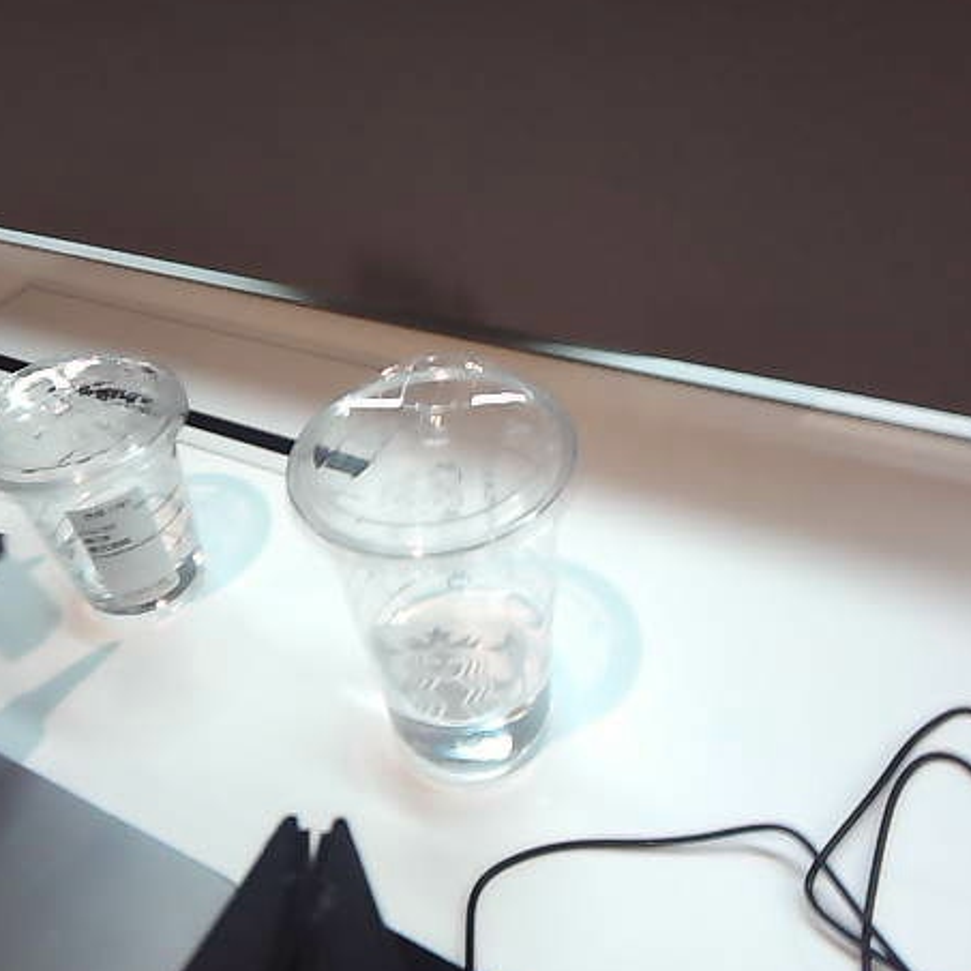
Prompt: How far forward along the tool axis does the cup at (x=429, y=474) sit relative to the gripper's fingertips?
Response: approx. 7.9 in

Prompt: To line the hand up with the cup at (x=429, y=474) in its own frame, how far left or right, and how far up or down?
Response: right by 0.4 in, down by 3.0 in

